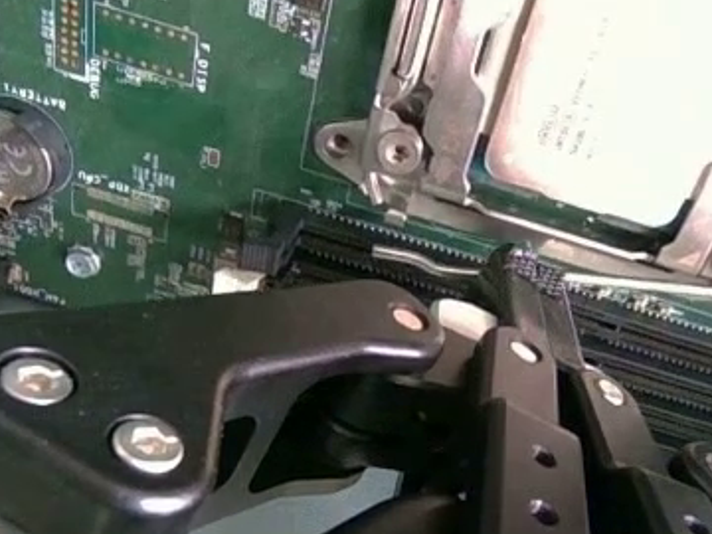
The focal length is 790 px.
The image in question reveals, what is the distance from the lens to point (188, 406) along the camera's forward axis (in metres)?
0.082

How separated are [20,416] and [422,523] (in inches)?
1.65

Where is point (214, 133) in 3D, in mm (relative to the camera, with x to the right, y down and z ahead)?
(-28, -27, 166)

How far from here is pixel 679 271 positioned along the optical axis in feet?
0.509

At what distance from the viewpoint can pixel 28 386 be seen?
0.077m

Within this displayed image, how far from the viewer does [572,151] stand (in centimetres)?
14.2

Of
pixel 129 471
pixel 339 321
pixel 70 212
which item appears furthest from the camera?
pixel 70 212

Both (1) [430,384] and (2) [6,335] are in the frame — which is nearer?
(2) [6,335]

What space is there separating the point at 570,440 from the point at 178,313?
51mm

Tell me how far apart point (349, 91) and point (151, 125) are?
4.3 centimetres

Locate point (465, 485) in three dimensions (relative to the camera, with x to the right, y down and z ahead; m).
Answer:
(0.013, 0.026, 0.091)

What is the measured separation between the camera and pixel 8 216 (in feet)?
0.617

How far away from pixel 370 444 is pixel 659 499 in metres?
0.041

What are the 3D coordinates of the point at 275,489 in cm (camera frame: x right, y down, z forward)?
(-1.1, 3.1, 10.9)

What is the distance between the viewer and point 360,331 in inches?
4.21

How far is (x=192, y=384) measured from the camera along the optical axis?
8.5 centimetres

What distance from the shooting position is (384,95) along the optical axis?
0.487 feet

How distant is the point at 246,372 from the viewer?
91 mm

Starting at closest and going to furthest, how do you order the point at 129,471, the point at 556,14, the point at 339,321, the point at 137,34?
the point at 129,471, the point at 339,321, the point at 556,14, the point at 137,34

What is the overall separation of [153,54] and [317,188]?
4.0 centimetres

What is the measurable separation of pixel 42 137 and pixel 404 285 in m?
0.080

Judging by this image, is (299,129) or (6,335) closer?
(6,335)

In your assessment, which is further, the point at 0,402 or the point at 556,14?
the point at 556,14
